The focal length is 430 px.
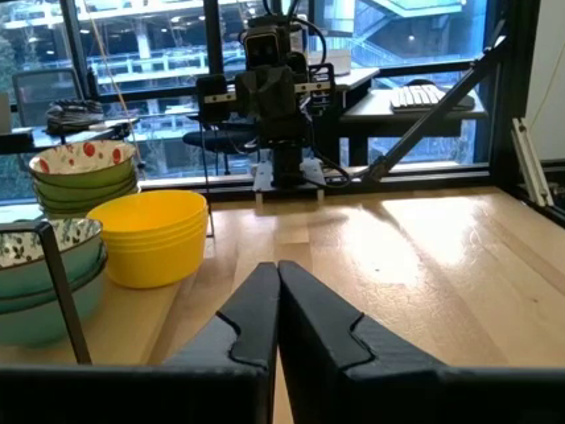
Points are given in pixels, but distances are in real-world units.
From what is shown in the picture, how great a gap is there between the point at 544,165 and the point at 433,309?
50.4 cm

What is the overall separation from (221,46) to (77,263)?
1.18 metres

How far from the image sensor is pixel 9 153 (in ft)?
6.12

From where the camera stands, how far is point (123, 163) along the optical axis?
46.4 centimetres

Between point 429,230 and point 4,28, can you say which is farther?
point 4,28

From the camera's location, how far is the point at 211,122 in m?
0.60

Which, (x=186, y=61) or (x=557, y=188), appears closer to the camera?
(x=557, y=188)

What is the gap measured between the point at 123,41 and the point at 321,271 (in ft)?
10.20

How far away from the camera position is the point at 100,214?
41.3cm

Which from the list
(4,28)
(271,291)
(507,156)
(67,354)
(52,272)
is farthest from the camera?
(4,28)

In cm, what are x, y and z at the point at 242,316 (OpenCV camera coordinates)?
(-0.7, 1.8, 7.3)

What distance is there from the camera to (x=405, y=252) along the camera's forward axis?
55.0cm

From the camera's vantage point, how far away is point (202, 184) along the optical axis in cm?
82.4

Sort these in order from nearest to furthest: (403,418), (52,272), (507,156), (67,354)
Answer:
1. (403,418)
2. (52,272)
3. (67,354)
4. (507,156)

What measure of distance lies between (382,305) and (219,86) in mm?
368

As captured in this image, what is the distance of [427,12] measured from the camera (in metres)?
3.11

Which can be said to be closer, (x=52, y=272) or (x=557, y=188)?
(x=52, y=272)

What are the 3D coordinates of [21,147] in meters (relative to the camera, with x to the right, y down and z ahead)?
(-1.234, -0.306, 1.899)

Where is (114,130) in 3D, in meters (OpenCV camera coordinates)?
(-0.895, -0.434, 2.186)

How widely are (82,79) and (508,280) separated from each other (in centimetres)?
331.4

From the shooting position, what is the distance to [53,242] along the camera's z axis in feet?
0.63

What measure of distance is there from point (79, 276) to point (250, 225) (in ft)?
1.24

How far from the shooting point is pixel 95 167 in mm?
511
